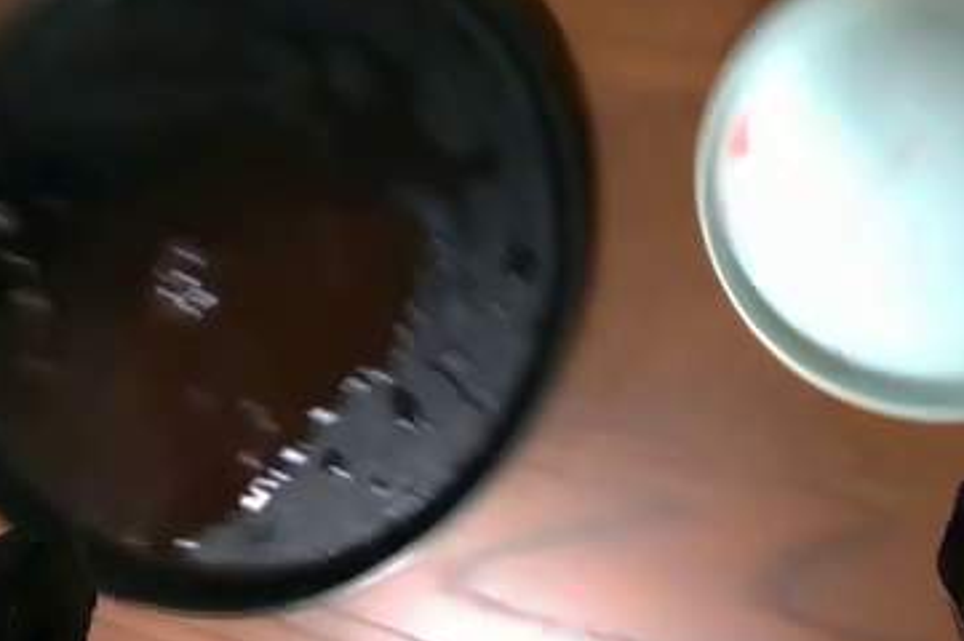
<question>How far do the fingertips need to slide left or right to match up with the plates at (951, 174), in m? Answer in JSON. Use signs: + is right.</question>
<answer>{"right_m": 0.191}</answer>
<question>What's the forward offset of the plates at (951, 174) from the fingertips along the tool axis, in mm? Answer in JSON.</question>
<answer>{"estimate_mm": 271}</answer>
